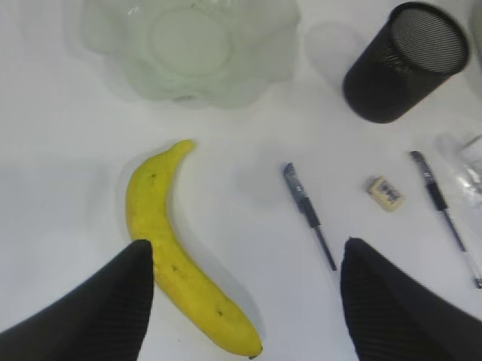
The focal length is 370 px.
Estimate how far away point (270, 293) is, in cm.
33.9
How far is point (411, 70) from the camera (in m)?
0.33
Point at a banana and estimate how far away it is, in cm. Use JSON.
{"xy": [184, 271], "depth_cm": 29.6}
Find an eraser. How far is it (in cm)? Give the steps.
Position in the image: (385, 194)
Opposite edges: (371, 181), (397, 206)
Apparent span = √((397 - 371)² + (206 - 181)²) = 36 px
True span ≈ 3.6 cm
Distance = focal length × true span / apparent span = 370 × 3.6 / 36 = 37.0 cm
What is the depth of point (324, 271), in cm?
35.5
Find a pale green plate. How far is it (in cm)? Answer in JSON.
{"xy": [187, 49], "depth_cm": 40.5}
